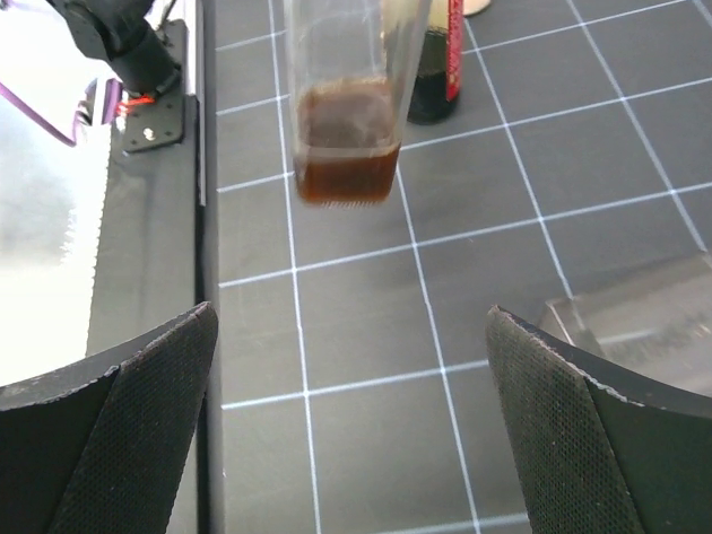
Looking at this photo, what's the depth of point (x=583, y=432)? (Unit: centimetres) 8.6
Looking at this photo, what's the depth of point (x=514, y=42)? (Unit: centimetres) 45.3
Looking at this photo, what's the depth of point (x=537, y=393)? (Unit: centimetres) 10.8
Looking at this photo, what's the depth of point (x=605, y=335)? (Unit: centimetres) 32.5
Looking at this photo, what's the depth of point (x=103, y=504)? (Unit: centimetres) 8.5
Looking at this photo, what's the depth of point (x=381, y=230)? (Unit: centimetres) 39.4
